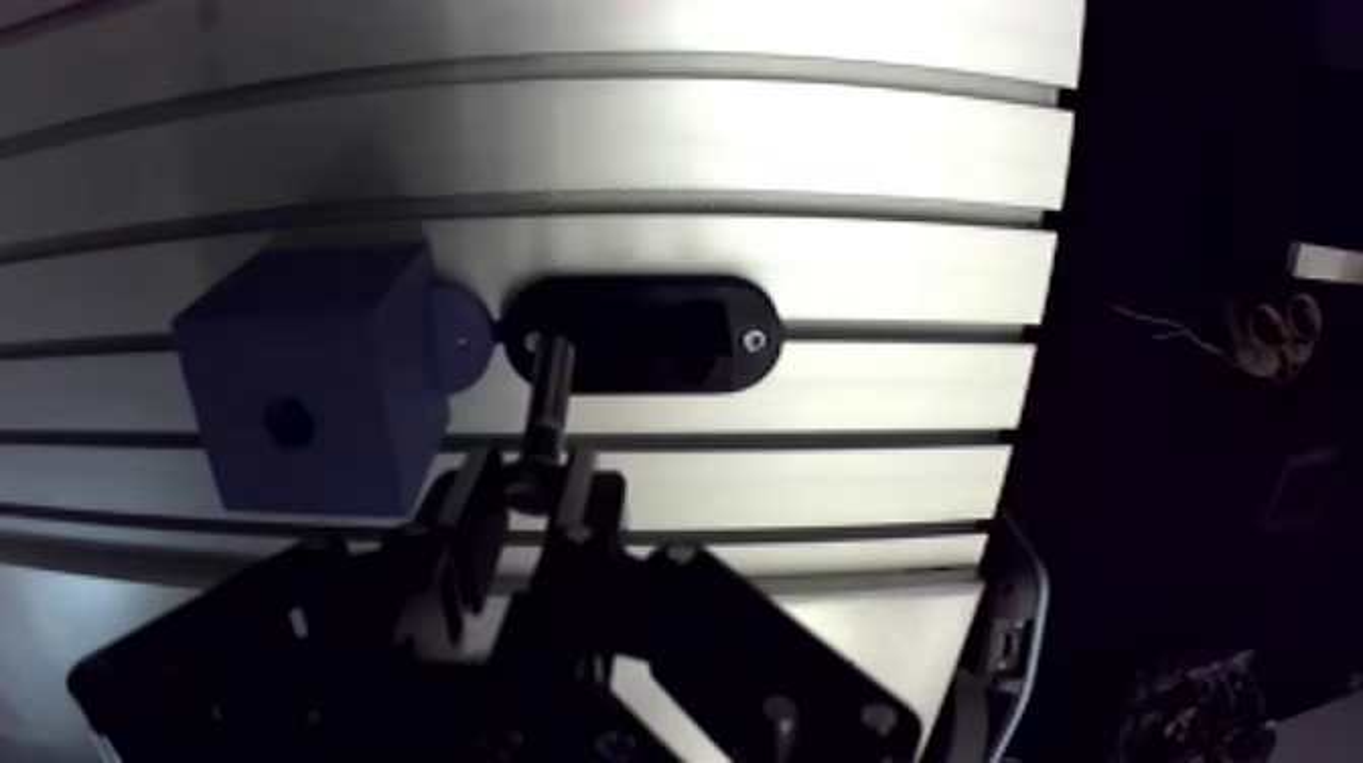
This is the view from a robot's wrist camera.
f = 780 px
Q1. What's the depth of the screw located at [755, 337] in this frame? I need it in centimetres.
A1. 28 centimetres

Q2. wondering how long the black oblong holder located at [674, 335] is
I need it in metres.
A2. 0.10 metres

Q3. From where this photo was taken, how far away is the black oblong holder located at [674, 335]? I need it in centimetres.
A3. 27 centimetres

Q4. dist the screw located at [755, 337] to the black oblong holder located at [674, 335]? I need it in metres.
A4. 0.04 metres

